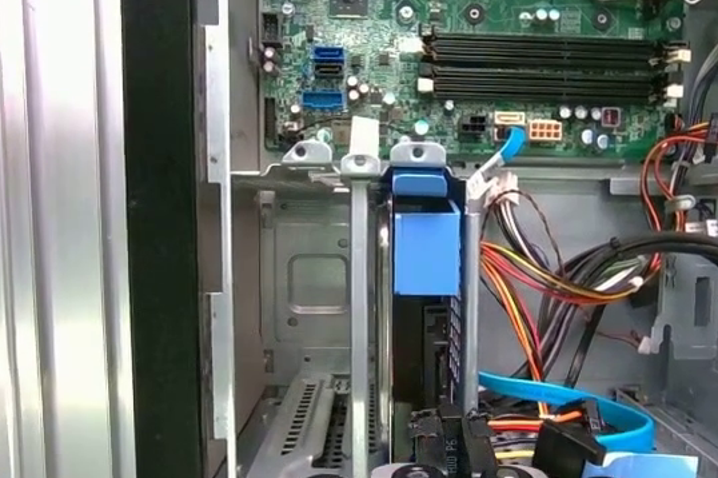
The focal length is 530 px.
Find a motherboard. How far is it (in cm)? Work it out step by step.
Pixel: (457, 32)
Opposite edges: (262, 37), (681, 40)
Span in the image = sqrt((681 - 262)^2 + (40 - 37)^2) = 419 px
Actual span ≈ 24.2 cm
Depth = focal length * actual span / span in the image = 530 * 24.2 / 419 = 30.6 cm
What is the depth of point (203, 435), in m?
0.153
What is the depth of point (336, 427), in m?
0.246
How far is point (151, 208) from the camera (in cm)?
14.5
